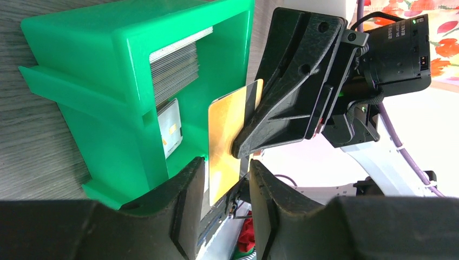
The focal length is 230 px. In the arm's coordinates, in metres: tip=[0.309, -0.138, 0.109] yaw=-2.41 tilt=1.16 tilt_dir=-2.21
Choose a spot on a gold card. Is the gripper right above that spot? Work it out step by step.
Gold card: pixel (227, 136)
Going straight down, the gripper lands at: (216, 156)
Gap right in the picture ≈ 0.012 m
Gap up in the picture ≈ 0.009 m
Picture right, in the arm's axes = (cos(yaw), sin(yaw)) = (cos(-2.41), sin(-2.41)) = (-0.744, -0.668)
Picture up, in the arm's axes = (-sin(yaw), cos(yaw)) = (0.668, -0.744)
Move = gap right × picture right + gap up × picture up = 0.012 × (-0.744, -0.668) + 0.009 × (0.668, -0.744) = (-0.003, -0.015) m
New position = tip + move = (0.309, -0.138) + (-0.003, -0.015) = (0.306, -0.153) m
Length of the move = √((-0.003)² + (-0.015)²) = 0.015 m
Lined up (within 0.02 m)? 0.015 < 0.02, so yes
